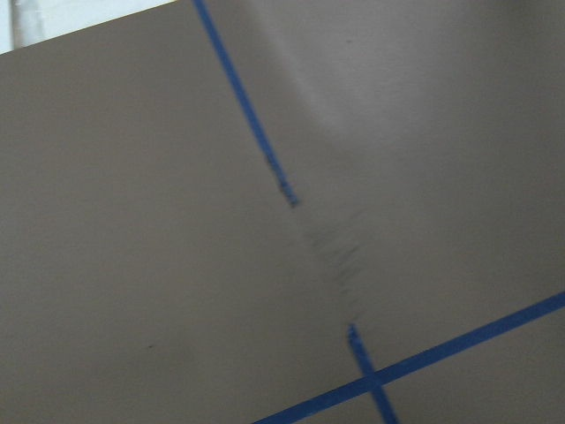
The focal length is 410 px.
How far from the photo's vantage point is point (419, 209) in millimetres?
341

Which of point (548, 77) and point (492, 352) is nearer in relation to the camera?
point (492, 352)

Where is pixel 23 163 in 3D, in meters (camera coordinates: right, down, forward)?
(-0.232, -0.045, 0.365)

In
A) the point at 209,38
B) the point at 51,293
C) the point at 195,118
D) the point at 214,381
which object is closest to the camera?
the point at 214,381

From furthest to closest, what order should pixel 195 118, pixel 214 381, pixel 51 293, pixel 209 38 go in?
pixel 209 38 → pixel 195 118 → pixel 51 293 → pixel 214 381

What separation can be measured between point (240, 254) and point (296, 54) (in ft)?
0.672

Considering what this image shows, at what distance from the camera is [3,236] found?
1.125 ft

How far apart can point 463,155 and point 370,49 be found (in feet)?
0.450

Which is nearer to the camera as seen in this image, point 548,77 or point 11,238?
point 11,238

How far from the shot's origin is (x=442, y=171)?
352 millimetres

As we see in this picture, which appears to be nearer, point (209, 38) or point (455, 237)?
point (455, 237)

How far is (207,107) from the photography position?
1.248ft

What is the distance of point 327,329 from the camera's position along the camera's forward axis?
0.310 meters

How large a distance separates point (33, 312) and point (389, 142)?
0.325 m

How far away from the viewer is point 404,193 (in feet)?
1.136

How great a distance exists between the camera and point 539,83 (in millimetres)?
380

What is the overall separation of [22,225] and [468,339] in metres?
0.369

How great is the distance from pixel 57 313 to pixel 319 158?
24.6 centimetres

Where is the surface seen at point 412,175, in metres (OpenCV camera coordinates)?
(0.111, -0.033, 0.352)

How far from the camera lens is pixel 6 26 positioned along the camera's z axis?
0.555 metres

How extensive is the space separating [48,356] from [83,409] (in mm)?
49

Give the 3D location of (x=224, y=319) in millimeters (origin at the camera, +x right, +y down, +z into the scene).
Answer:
(-45, 81, 315)

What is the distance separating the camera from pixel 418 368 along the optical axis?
29.9 centimetres
